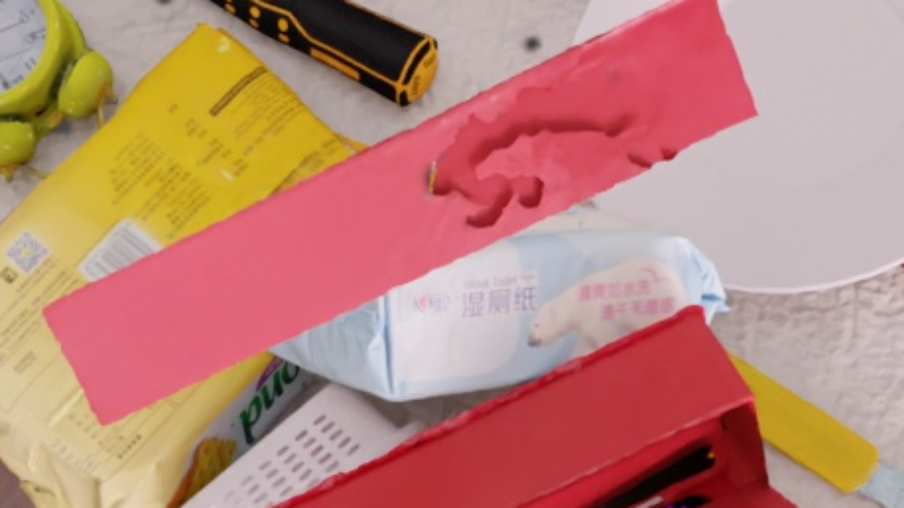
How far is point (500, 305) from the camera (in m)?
0.73
